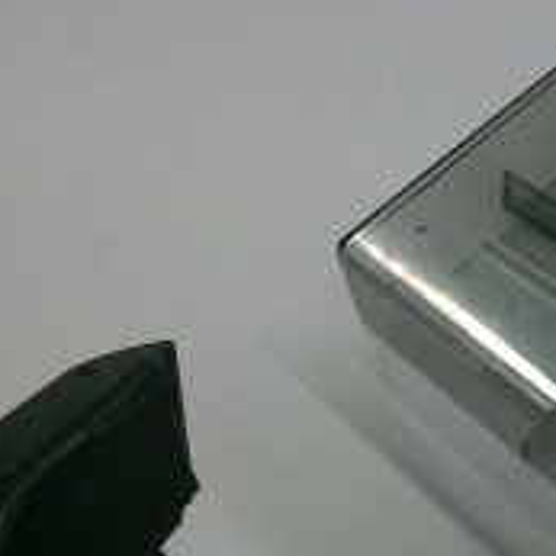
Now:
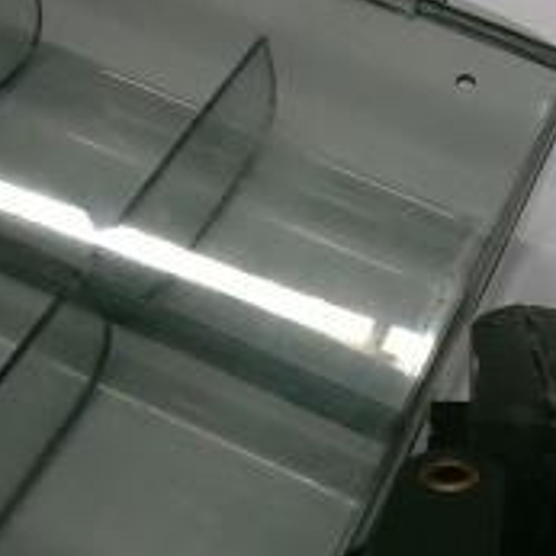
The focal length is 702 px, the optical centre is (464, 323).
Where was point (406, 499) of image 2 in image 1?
on the gripper
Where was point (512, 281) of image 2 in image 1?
out of view
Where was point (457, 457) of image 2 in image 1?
on the gripper
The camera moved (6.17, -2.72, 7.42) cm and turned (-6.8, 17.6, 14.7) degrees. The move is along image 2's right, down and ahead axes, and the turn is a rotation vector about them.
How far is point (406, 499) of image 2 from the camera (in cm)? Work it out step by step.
Same point in image 1: it moves with the camera, so can't triangulate
Estimated depth ≈ 6.8 cm
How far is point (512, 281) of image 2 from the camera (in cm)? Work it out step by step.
Same point in image 1: out of view, so can't triangulate
Estimated depth ≈ 15.5 cm
